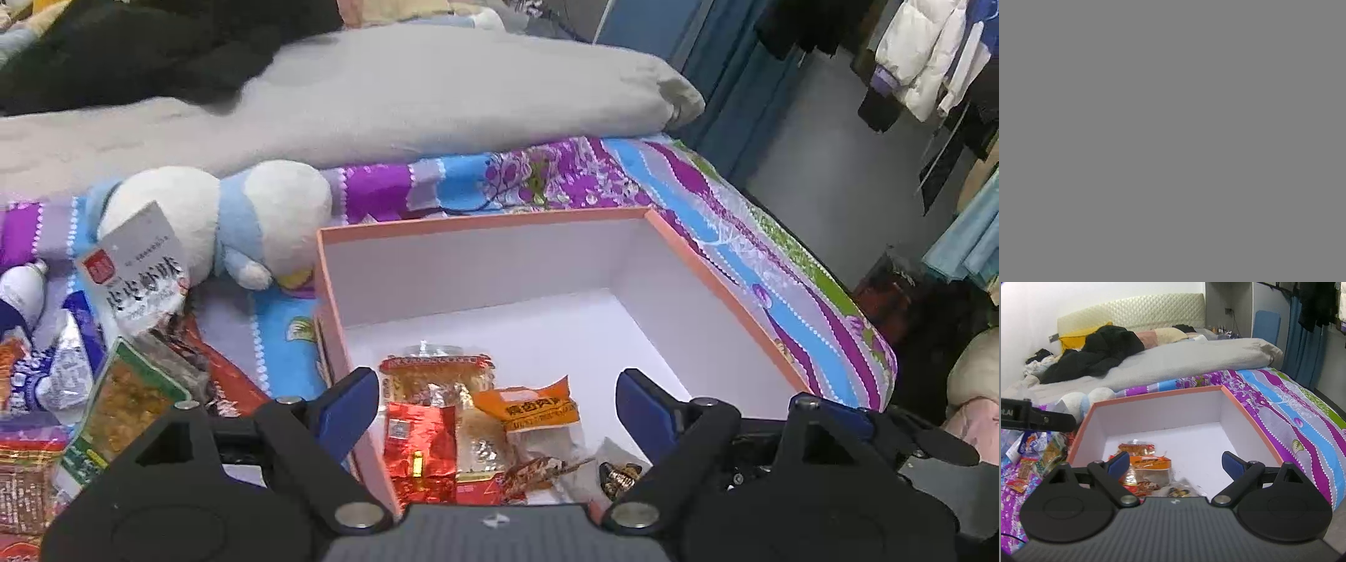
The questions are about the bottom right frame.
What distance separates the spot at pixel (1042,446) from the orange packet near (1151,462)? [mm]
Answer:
377 mm
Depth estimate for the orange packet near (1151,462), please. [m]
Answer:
0.292 m
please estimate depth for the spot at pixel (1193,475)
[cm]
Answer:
32.1 cm
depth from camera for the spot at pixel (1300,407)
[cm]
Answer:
46.5 cm
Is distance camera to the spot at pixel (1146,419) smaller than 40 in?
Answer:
Yes
